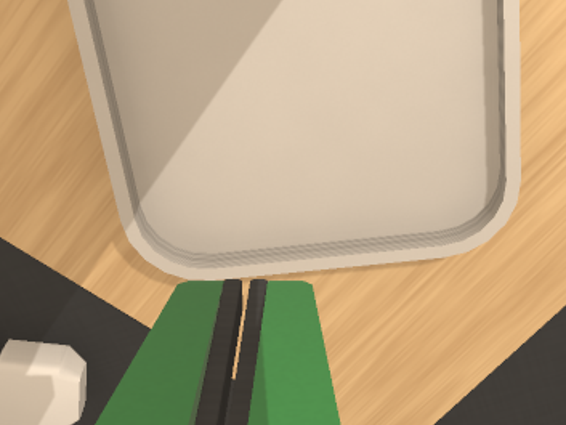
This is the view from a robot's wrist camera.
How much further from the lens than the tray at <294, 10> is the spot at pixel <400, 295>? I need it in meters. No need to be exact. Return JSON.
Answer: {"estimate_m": 0.05}
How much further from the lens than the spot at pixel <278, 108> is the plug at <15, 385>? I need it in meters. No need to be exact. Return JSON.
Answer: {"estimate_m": 0.04}
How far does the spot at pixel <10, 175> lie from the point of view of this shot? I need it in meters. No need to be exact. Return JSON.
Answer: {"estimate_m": 0.25}
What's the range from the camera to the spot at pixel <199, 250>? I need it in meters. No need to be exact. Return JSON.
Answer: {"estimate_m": 0.26}
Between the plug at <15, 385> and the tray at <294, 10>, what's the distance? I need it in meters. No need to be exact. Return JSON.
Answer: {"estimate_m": 0.15}
